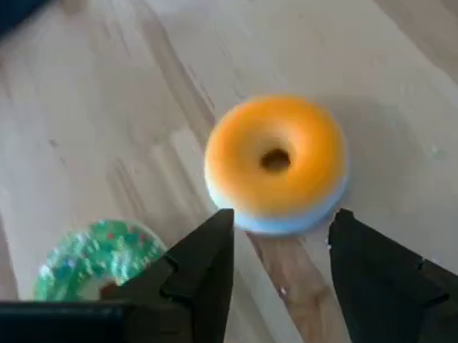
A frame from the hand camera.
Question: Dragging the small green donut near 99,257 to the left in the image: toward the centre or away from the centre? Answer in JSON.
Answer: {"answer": "away from the centre"}

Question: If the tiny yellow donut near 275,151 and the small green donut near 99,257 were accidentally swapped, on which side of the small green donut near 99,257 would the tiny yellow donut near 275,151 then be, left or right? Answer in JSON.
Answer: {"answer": "left"}

